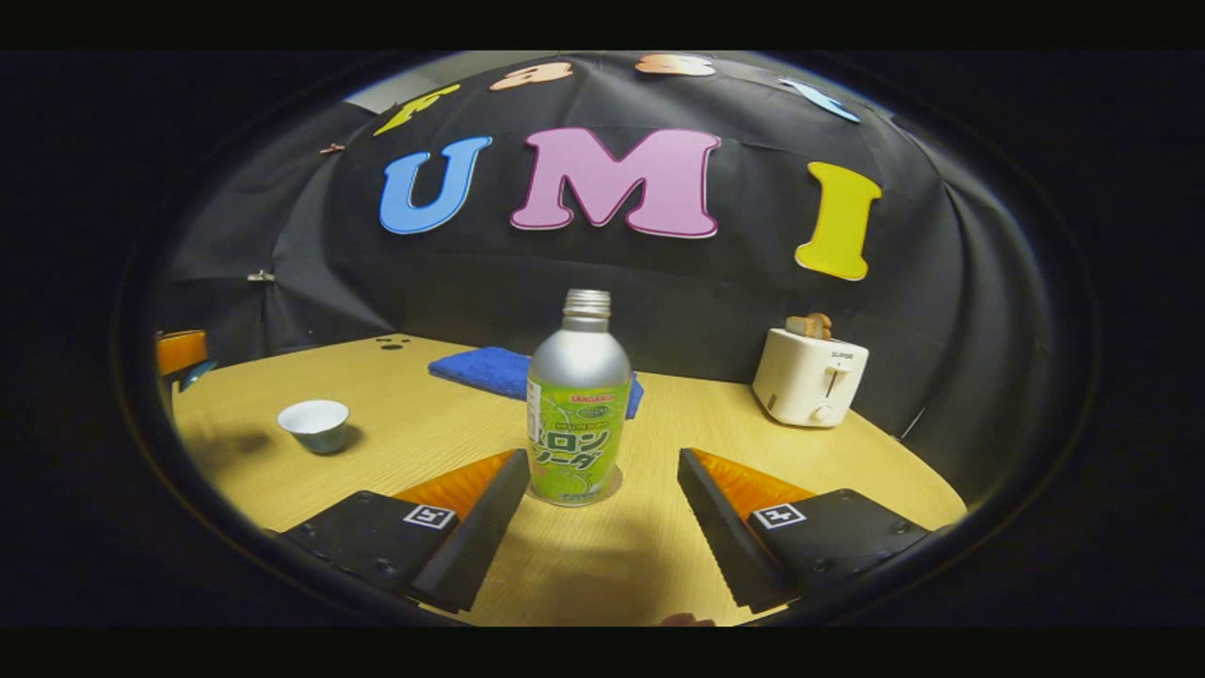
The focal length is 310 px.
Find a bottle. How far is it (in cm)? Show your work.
Location: (579, 413)
Opposite edges: (526, 390), (628, 405)
Span in pixels = √((628 − 526)² + (405 − 390)²) = 103 px
True span ≈ 6.4 cm
Distance = focal length × true span / span in pixels = 310 × 6.4 / 103 = 19.3 cm
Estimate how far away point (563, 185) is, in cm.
48.3
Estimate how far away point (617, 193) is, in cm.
46.8
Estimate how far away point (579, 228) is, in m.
0.52
